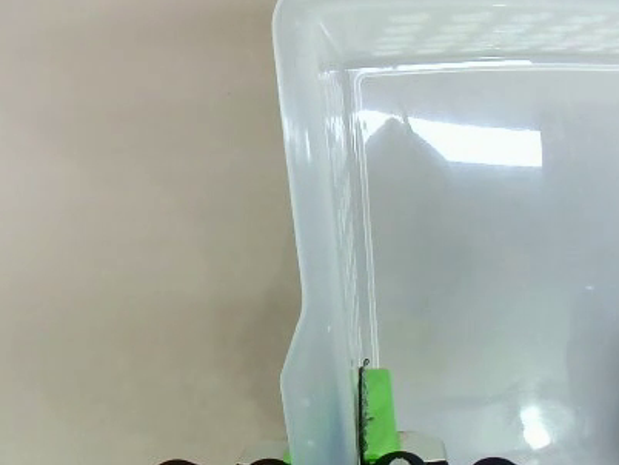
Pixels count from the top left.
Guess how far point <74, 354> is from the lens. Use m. About 0.219 m.
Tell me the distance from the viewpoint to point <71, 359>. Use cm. About 22.0 cm.
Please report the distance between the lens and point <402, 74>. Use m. About 0.171 m.
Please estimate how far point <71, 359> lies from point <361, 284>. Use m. About 0.129 m.
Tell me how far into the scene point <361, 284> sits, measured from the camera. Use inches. About 7.4 in.
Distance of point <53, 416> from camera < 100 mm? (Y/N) N.
